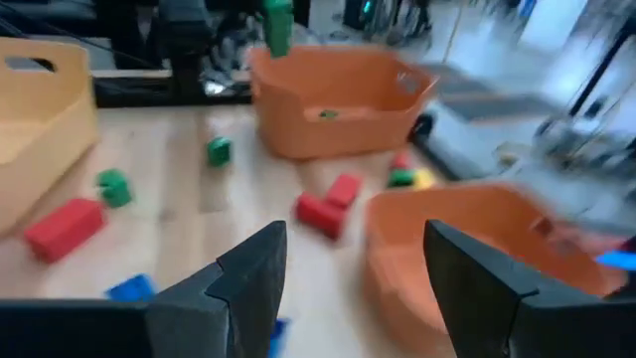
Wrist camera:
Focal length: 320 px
Between point <102, 29> and point <123, 170>, which is at greater depth?
Options: point <102, 29> | point <123, 170>
-> point <102, 29>
Need to know if point <137, 239> is further from the camera than point <183, 146>.
Options: Yes | No
-> No
What distance is point <134, 66> from the camera at?
Options: 35 centimeters | 74 centimeters
-> 74 centimeters
